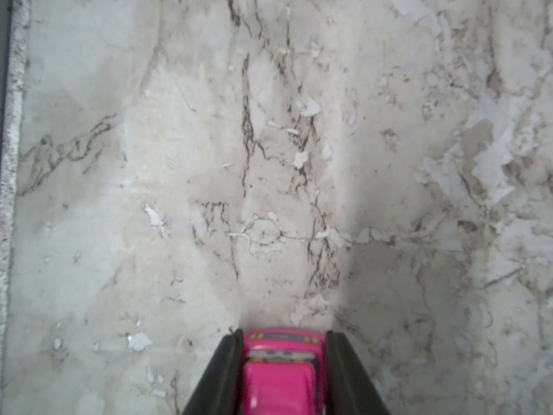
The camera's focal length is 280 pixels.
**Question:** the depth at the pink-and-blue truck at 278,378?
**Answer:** ~7.6 cm

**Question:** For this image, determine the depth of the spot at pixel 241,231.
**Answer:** ~10.4 cm

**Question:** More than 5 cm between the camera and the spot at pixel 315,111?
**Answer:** yes

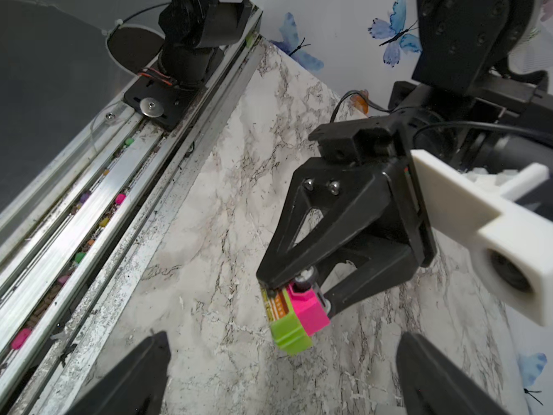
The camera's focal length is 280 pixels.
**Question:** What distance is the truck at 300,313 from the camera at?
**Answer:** ~13.8 cm

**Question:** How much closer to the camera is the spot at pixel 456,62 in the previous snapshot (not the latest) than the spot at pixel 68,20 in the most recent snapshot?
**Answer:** 26.1 cm

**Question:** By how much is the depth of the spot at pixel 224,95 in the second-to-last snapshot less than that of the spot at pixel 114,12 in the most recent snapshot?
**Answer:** 30.9 cm

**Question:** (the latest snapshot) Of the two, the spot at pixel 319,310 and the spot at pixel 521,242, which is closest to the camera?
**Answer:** the spot at pixel 521,242

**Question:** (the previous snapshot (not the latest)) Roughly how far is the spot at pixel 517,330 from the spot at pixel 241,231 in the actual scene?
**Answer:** ~11.8 cm

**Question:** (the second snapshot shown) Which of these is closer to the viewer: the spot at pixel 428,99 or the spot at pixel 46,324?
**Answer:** the spot at pixel 428,99

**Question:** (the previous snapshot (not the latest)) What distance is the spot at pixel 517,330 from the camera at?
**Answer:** ~11.5 cm

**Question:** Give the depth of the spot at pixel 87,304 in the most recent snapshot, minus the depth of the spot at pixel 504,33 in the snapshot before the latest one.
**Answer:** 17.5 cm

